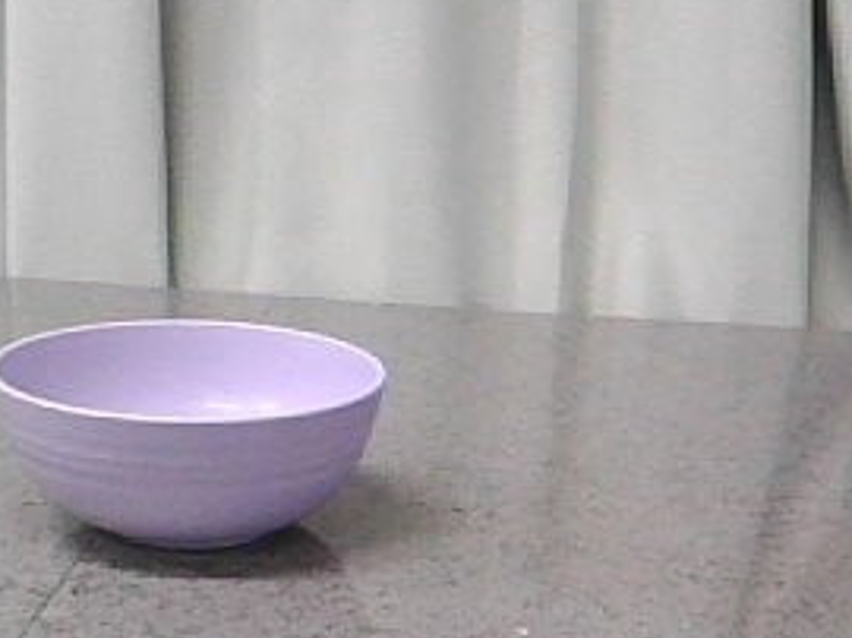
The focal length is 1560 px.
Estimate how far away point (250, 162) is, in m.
0.920
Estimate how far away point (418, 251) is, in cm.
92.8
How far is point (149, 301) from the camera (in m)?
0.887
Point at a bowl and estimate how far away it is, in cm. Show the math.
Location: (181, 434)
Edge pixels: (7, 434), (367, 434)
Apparent span = 367 - 7 = 360 px
Real span: about 11.5 cm
Depth = focal length * real span / apparent span = 1560 * 11.5 / 360 = 49.8 cm
